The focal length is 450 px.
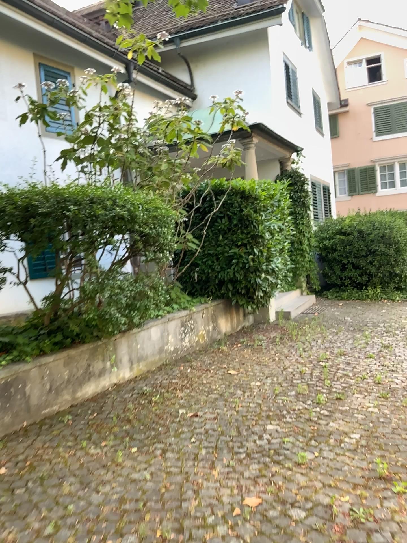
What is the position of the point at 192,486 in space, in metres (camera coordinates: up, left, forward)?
(-1.25, 0.05, 2.57)

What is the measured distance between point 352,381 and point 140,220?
256cm

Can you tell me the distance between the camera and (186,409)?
3.84m

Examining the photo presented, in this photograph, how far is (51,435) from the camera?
11.0ft

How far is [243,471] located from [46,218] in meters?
2.43

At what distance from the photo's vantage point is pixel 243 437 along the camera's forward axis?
10.7ft

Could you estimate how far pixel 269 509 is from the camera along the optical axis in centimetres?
233

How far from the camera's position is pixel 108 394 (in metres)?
4.31

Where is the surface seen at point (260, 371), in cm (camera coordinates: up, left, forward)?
(-114, -63, 489)

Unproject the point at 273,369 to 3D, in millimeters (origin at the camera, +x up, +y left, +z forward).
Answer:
(-1128, -773, 4941)

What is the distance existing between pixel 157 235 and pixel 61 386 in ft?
5.37

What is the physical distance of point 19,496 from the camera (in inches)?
98.6

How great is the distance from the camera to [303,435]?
10.7 feet

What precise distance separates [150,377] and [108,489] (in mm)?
2226

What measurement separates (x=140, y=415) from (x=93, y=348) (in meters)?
1.00

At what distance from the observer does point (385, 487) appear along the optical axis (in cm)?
249

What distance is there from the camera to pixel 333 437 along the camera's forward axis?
3199mm
